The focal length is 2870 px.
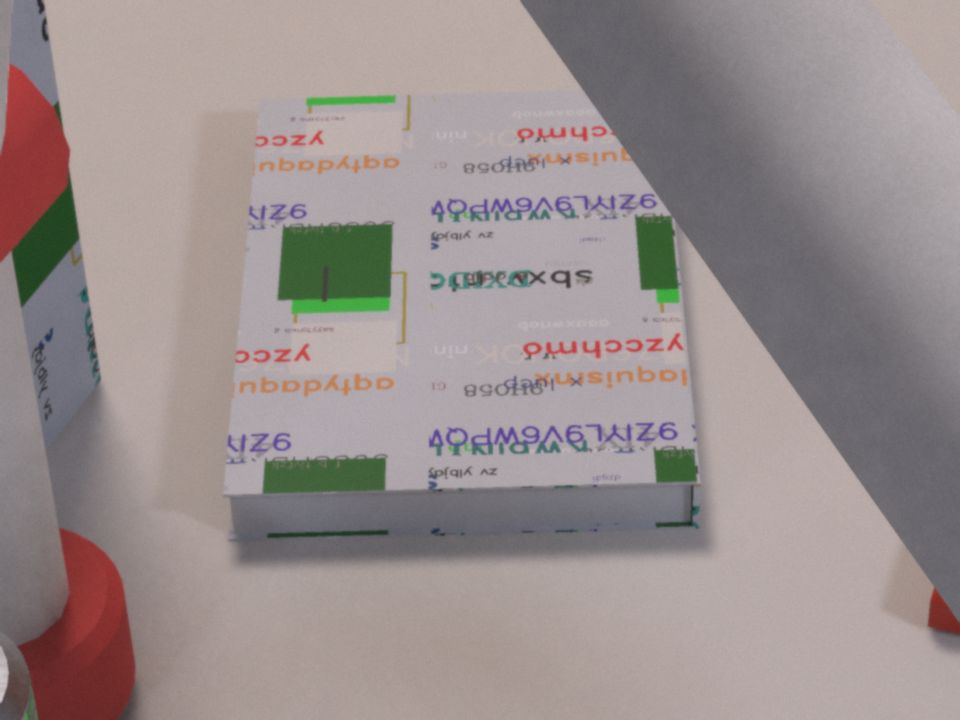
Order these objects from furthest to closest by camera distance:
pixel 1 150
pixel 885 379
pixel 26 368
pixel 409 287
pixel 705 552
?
pixel 409 287
pixel 705 552
pixel 26 368
pixel 1 150
pixel 885 379

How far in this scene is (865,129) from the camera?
37.6 centimetres

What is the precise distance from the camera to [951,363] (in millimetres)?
364

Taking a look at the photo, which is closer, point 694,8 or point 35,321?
point 694,8

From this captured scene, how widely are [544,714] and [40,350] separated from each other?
7.42 inches

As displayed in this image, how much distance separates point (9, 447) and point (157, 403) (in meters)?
0.17

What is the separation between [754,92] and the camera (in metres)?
0.38

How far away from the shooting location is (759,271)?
0.38 meters

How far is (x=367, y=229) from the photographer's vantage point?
90.3cm

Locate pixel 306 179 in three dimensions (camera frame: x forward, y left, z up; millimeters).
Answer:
(925, 56, 58)

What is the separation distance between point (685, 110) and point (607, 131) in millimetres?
558

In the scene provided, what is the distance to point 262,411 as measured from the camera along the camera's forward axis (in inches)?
32.94

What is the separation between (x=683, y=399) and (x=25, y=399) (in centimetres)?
21.5

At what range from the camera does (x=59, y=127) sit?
2.227ft

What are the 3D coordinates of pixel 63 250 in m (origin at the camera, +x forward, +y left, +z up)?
(0.835, 0.121, 0.032)

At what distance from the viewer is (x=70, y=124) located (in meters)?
0.98

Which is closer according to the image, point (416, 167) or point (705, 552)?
point (705, 552)
